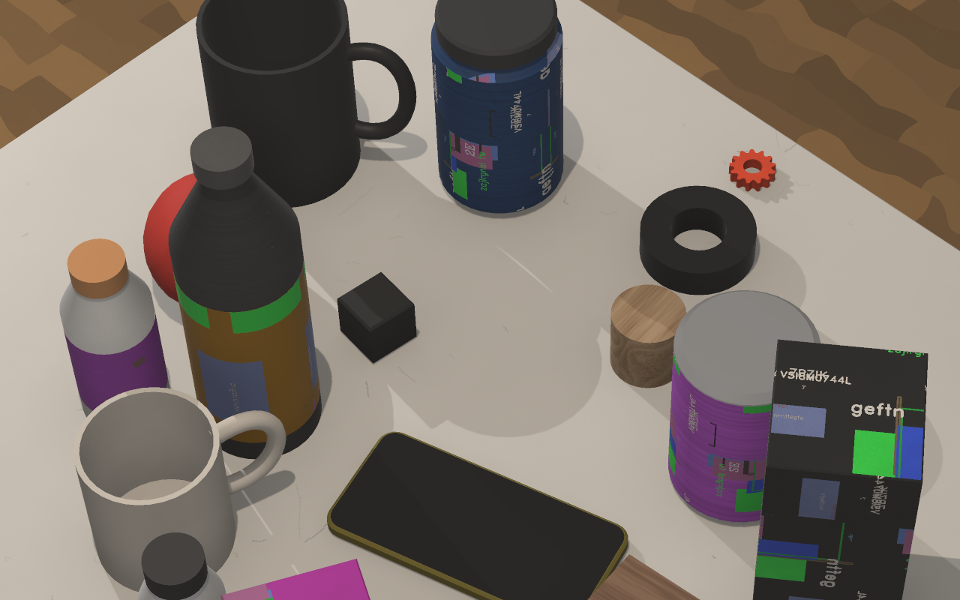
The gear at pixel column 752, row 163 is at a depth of 152 centimeters.
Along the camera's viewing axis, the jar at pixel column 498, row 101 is 143 centimeters out.
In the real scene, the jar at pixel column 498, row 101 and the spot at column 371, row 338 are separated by 15 centimeters, point to point.
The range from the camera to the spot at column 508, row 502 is 136 centimeters.
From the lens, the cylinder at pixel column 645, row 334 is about 139 centimeters away.
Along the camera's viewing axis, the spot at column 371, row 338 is 142 centimeters out.
